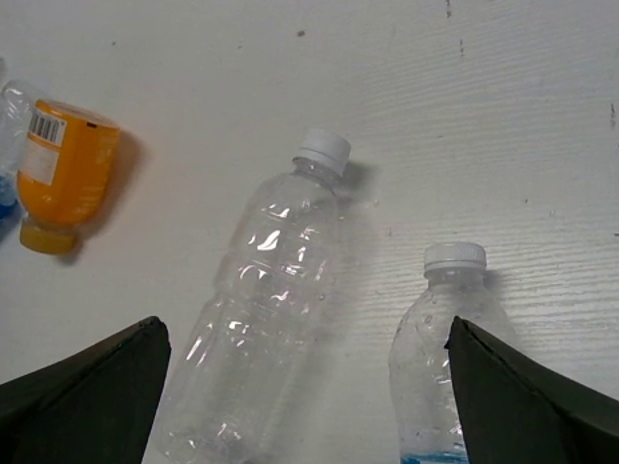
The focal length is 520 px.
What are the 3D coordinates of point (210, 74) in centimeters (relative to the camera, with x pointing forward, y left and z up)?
(44.1, 8.1, 12.9)

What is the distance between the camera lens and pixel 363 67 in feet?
1.226

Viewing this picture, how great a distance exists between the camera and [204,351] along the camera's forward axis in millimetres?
296

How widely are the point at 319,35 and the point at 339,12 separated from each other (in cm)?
2.2

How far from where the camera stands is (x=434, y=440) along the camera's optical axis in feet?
0.742

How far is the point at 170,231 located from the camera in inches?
16.22

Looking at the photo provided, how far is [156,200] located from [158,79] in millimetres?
115

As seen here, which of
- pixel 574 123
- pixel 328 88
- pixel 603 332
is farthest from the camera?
pixel 328 88

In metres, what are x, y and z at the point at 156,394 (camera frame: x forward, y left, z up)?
(0.139, 0.041, -0.044)

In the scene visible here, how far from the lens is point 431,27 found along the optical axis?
0.357 metres

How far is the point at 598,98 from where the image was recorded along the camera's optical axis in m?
0.293

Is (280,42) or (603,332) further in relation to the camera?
(280,42)

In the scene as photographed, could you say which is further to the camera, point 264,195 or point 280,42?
point 280,42

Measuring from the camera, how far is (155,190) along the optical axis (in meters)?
0.432

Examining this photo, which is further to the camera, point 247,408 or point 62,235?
point 62,235

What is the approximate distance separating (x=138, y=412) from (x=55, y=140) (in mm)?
341

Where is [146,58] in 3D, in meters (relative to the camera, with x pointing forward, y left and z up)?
(0.485, 0.146, 0.155)

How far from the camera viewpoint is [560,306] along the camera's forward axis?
269 millimetres

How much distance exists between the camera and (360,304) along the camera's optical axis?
1.056 feet

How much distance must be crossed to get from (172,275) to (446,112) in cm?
22.8

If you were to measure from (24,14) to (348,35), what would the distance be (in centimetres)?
41.3

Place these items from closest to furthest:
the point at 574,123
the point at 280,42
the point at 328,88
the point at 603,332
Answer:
the point at 603,332
the point at 574,123
the point at 328,88
the point at 280,42

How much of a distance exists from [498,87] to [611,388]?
186 millimetres
